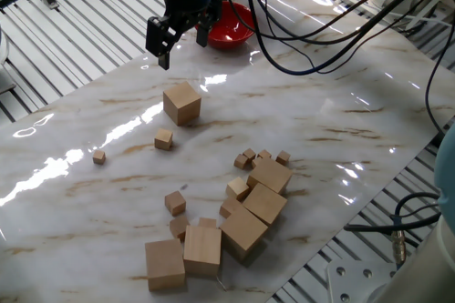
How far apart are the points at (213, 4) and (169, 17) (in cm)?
9.4
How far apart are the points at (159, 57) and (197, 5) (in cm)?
11.5
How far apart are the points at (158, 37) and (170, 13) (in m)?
0.042
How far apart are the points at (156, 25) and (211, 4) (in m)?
0.121
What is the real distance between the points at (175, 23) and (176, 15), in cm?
1.5
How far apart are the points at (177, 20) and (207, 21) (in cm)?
6.9
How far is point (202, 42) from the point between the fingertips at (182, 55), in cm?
4.5
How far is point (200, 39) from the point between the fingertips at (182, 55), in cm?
4.5
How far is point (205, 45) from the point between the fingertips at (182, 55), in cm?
4.7
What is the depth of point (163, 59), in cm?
71.2
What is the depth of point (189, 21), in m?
0.672
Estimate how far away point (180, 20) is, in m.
0.669
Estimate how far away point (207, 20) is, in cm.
70.8
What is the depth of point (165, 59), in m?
0.712
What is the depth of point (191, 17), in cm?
68.3
